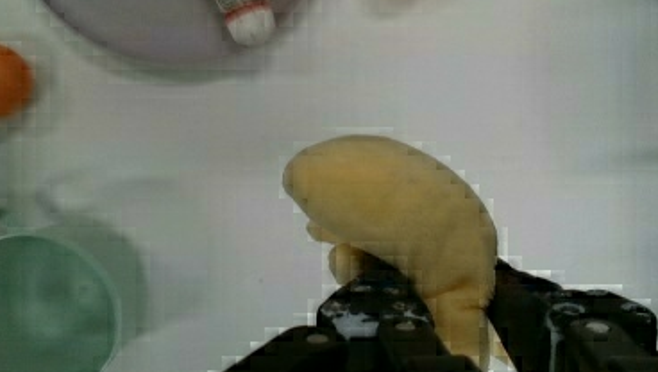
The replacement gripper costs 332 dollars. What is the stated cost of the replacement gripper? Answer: 332 dollars
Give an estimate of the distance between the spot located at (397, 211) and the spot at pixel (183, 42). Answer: around 321 mm
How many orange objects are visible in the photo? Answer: One
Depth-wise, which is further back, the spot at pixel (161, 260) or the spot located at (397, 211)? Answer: the spot at pixel (161, 260)
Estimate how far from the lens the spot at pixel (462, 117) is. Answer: around 430 mm
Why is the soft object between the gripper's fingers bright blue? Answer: The soft object between the gripper's fingers is not blue but yellow.
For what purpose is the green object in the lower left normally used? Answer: Holding drinks
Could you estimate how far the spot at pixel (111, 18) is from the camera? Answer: around 422 mm
